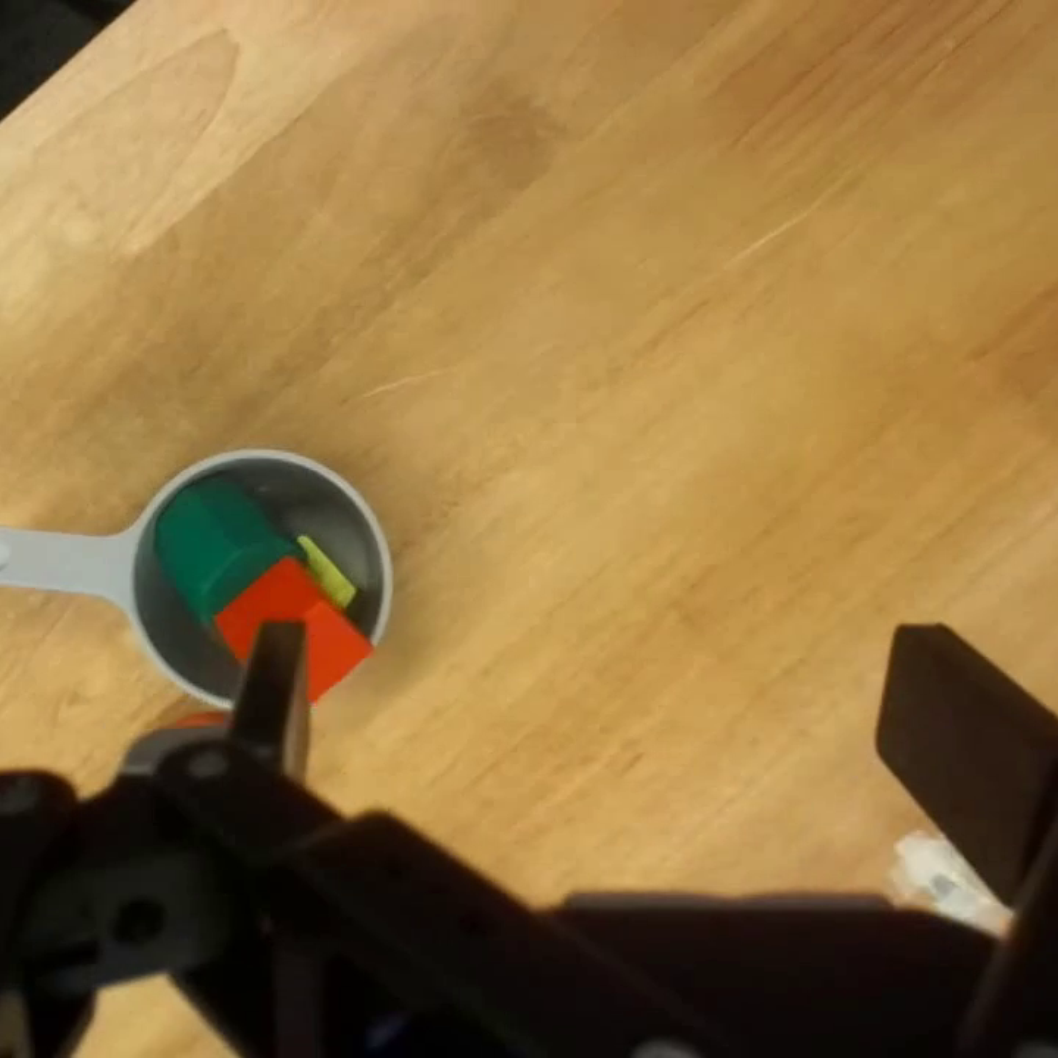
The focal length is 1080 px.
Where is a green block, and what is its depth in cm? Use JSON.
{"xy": [221, 541], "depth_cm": 33.5}
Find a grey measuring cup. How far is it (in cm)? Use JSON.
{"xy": [103, 567], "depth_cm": 34.8}
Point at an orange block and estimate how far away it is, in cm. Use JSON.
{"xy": [279, 597], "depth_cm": 32.6}
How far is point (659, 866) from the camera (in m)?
0.411
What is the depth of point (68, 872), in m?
0.104
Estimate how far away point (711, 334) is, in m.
0.402
